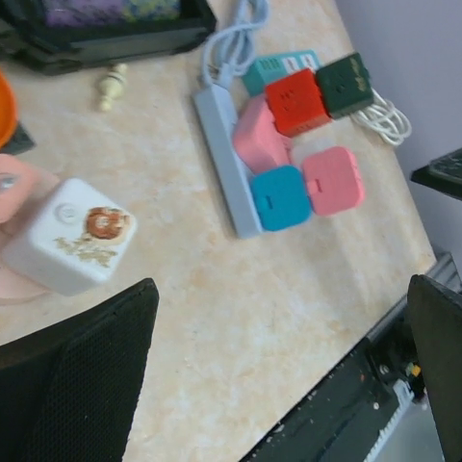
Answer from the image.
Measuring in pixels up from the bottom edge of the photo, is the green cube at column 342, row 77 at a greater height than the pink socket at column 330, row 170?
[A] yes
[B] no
A

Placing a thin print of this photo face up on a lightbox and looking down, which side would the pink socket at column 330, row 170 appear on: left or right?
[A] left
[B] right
B

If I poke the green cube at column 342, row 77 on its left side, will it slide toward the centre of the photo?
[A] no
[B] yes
A

